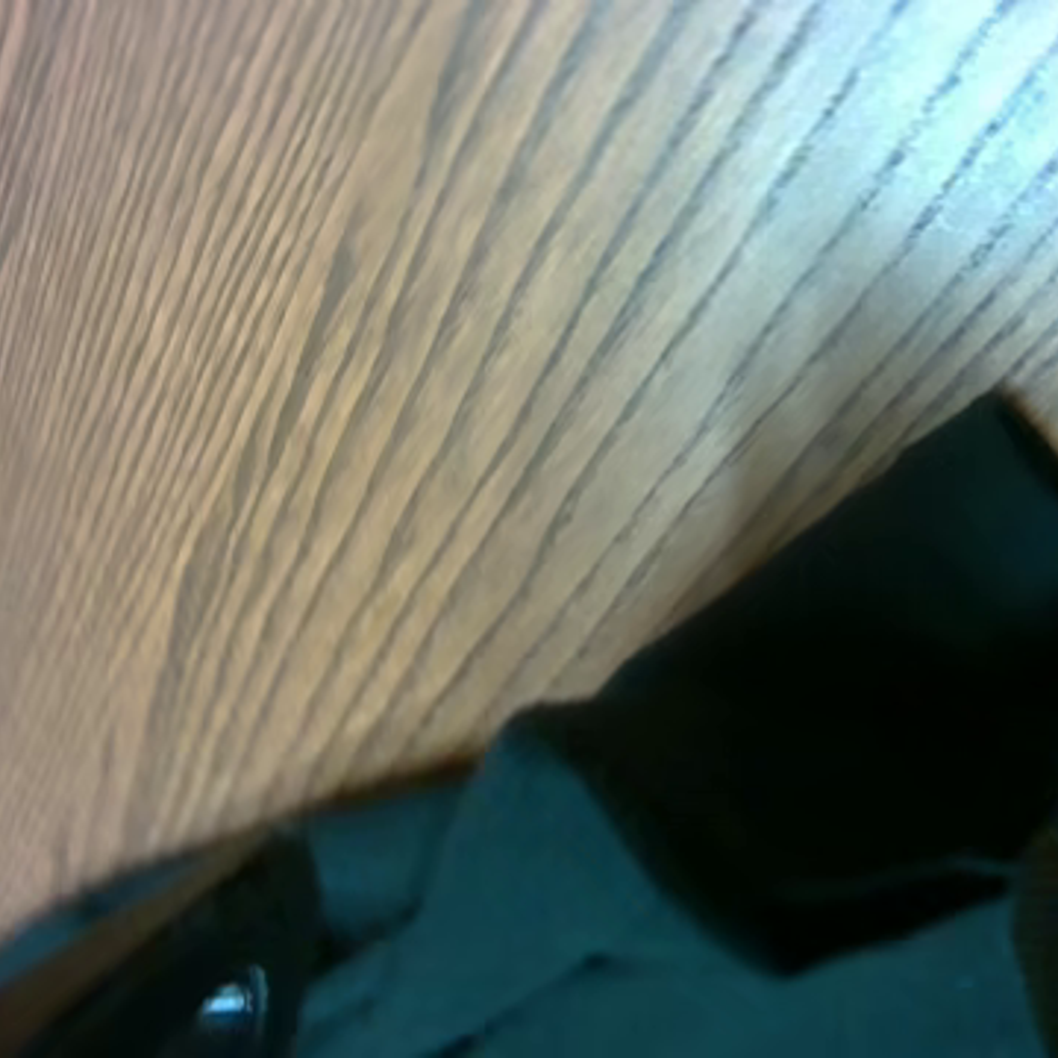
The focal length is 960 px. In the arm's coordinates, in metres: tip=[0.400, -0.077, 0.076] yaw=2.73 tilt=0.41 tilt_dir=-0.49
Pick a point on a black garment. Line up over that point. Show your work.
Black garment: at (971, 615)
Where the gripper would land: (853, 564)
Offset right in the image ≈ 0.020 m
Offset up in the image ≈ -0.006 m
Image right, in the arm's axes = (cos(yaw), sin(yaw)) = (cos(2.73), sin(2.73)) = (-0.916, 0.400)
Image up, in the arm's axes = (-sin(yaw), cos(yaw)) = (-0.400, -0.916)
Move = offset right × image right + offset up × image up = 0.020 × (-0.916, 0.400) + (-0.006) × (-0.400, -0.916) = (-0.016, 0.013) m
Goal = tip + move = (0.400, -0.077) + (-0.016, 0.013) = (0.384, -0.064) m
Distance to move = √((-0.016)² + 0.013²) = 0.021 m
Lined up already (within 0.02 m)? 0.021 ≥ 0.02, so no
